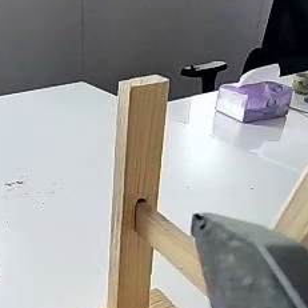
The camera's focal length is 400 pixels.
pixel (51, 300) distance from lens (inches) = 15.7
pixel (275, 188) distance from lens (inches) = 24.9
pixel (40, 160) distance from lens (inches) = 27.0
